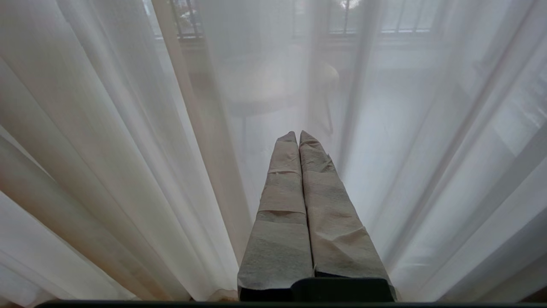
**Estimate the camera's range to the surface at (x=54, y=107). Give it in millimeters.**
392 mm.

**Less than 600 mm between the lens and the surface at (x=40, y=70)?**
Yes.

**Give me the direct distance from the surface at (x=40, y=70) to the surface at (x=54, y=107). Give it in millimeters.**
52 mm.

